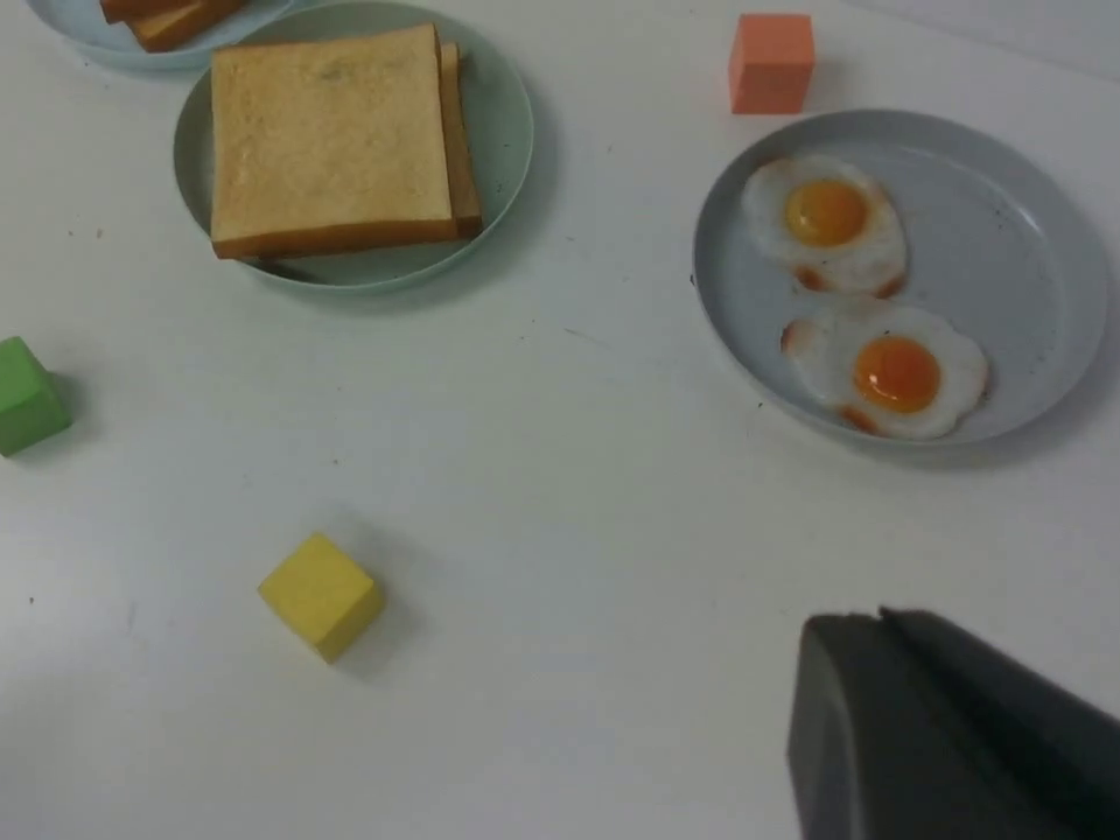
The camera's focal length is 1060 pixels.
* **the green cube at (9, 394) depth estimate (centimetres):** 48
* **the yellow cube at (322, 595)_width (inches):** 2
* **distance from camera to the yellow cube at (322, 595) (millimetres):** 428
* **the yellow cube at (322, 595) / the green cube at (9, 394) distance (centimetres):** 17
